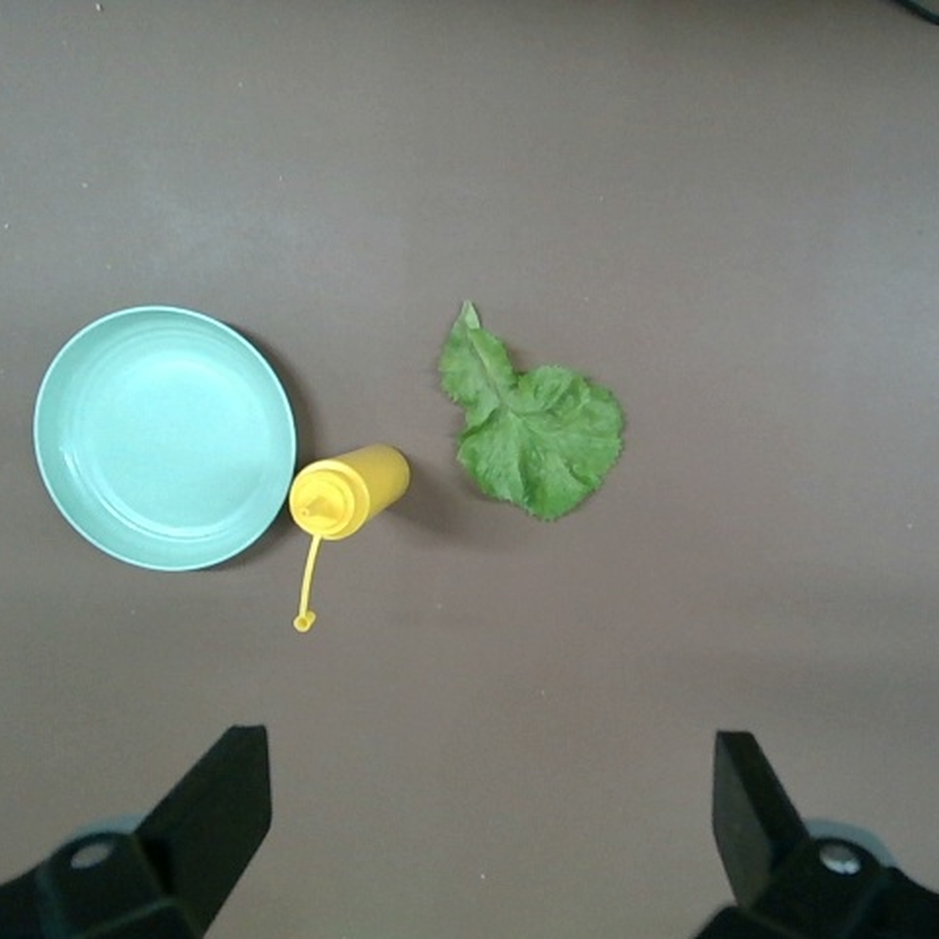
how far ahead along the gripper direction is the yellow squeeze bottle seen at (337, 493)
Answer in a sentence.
Along where the gripper points, the separation between its tips and the yellow squeeze bottle seen at (337, 493) is 27.6 cm.

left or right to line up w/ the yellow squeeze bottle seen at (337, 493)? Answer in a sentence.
Aligning the TCP with the yellow squeeze bottle seen at (337, 493) requires a shift to the left.

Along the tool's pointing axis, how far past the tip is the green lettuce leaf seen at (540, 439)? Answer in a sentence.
In the pointing direction, the distance still to close between the jaws and the green lettuce leaf seen at (540, 439) is 41.0 cm.

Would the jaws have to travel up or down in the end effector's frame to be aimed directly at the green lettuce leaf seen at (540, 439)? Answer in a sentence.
For pointing at the green lettuce leaf seen at (540, 439), the required vertical shift in the tool frame is up.

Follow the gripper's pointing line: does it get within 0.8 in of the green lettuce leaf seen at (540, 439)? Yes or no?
no

